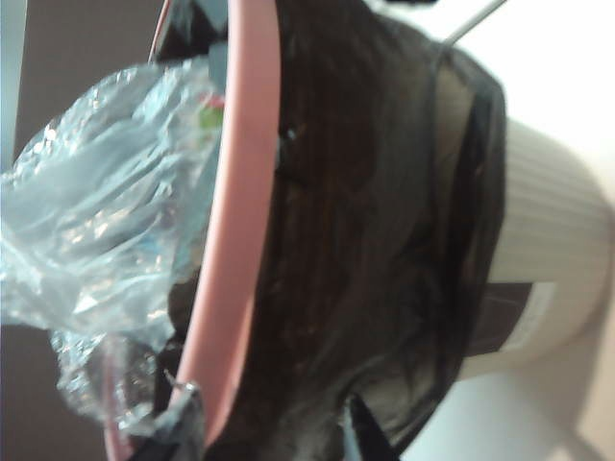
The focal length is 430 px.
- closer one (point (443,282), point (369,413)): point (369,413)
- closer one (point (392,353), point (63,147)): point (392,353)
- closer one (point (215,113), point (145,277)): point (145,277)
- true distance point (145,277) to point (470,149) (cm): 12
